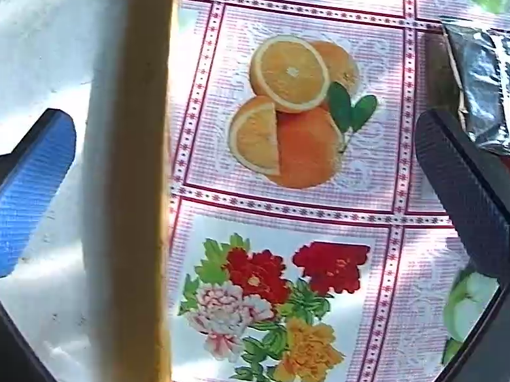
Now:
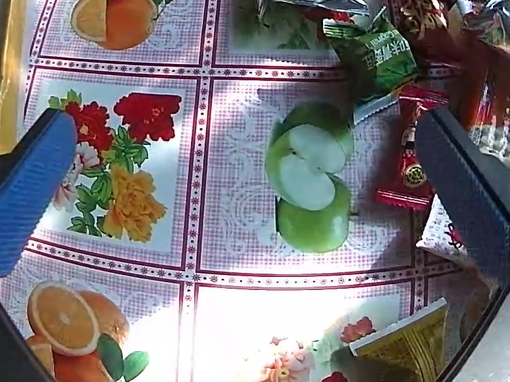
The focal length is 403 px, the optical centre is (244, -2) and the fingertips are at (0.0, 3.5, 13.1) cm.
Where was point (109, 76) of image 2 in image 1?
[285, 219]
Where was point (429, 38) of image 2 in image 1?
out of view
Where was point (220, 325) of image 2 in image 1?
out of view
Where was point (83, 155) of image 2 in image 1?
[252, 308]
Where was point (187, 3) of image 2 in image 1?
[379, 134]
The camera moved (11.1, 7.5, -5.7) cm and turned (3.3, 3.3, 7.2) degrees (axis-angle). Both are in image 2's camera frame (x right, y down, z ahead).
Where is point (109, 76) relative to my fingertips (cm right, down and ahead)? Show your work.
In image 1: (285, 219)
Lens distortion: too large to triangulate
Depth by eye ~ 24.0 cm
Right of the camera ~ -8.5 cm
Down from the camera ~ 4.9 cm
From the fingertips = (right, down, depth) - fingertips = (-8.5, 4.9, 24.0) - (0.0, 3.5, 13.1) = (-8.5, 1.4, 10.9) cm
If I closed now, would that point be between the fingertips? no
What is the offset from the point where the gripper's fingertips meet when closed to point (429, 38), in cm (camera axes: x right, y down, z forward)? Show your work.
In image 1: out of view, so can't triangulate
Depth by eye ~ 21.5 cm
Right of the camera ~ 10.7 cm
Down from the camera ~ 2.3 cm
From the fingertips = (right, down, depth) - fingertips = (10.7, 2.3, 21.5) - (0.0, 3.5, 13.1) = (10.7, -1.2, 8.4) cm
If I closed now, would that point be between the fingertips? no
